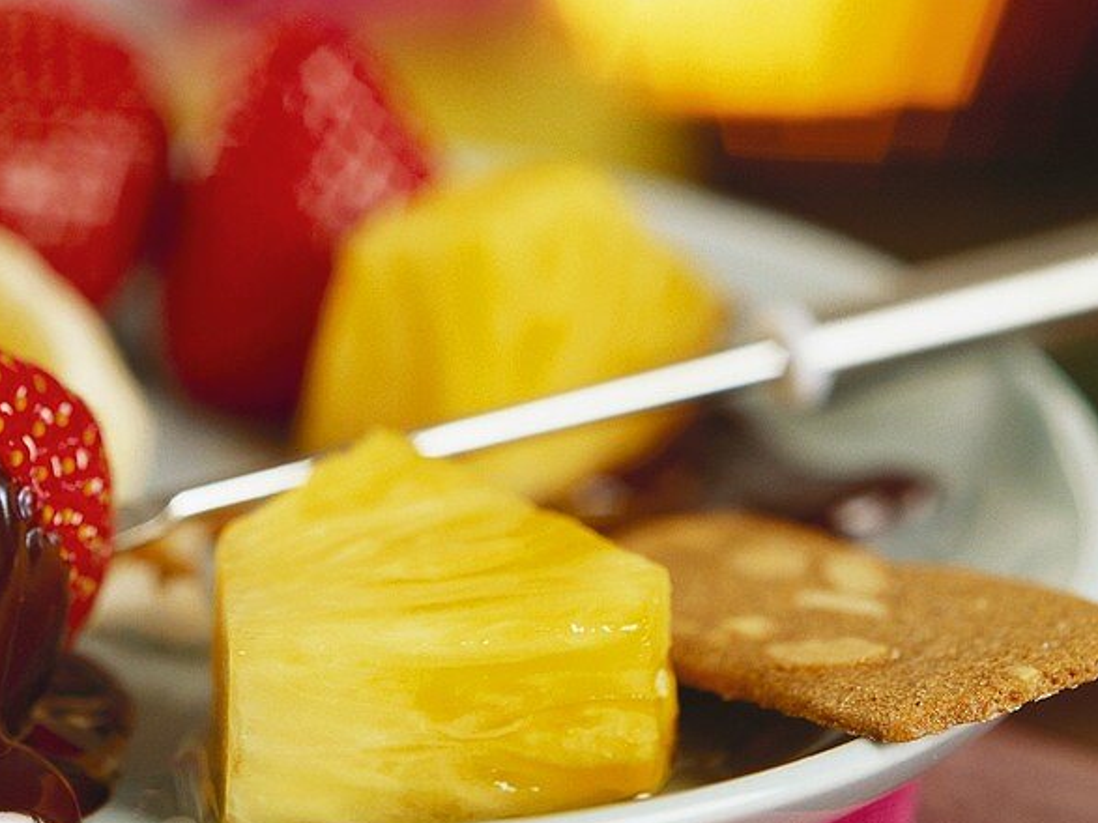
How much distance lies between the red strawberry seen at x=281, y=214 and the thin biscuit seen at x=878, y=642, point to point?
Looks like 99 mm.

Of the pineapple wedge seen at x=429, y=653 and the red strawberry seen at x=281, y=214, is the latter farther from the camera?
yes

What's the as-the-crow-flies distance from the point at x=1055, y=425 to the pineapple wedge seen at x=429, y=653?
I get 83 mm.

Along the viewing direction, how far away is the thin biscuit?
The depth is 301 mm.

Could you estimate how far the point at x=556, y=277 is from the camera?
Approximately 358 mm.

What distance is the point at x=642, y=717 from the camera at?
Around 288 mm.

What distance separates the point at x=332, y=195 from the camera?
381 mm, roughly.

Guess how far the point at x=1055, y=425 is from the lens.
About 345 mm from the camera.

